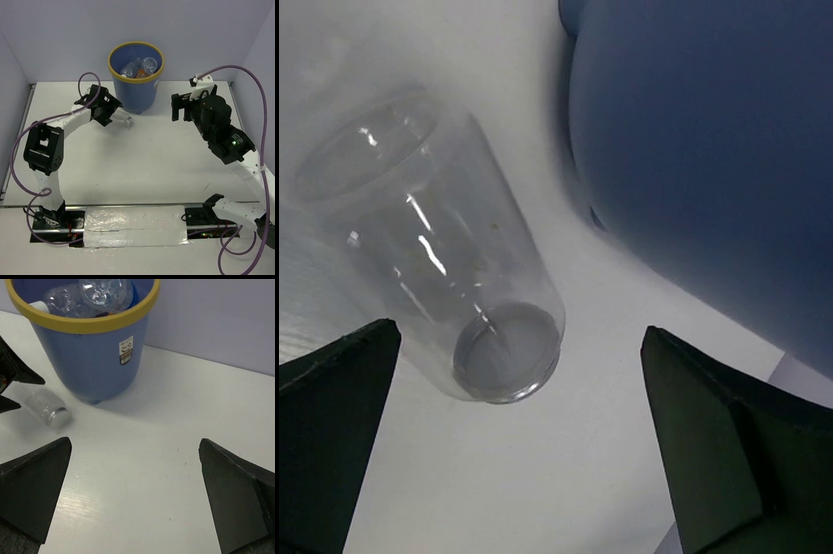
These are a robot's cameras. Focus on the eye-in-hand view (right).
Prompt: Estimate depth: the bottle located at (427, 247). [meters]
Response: 0.205m

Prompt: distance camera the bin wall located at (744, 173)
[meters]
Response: 0.142m

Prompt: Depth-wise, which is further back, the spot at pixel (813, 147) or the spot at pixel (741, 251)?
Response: the spot at pixel (741, 251)

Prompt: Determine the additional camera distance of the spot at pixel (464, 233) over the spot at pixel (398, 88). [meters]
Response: 0.047m

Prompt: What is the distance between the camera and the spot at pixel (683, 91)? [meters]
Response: 0.150m

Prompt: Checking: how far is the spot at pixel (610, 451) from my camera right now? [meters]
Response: 0.429m

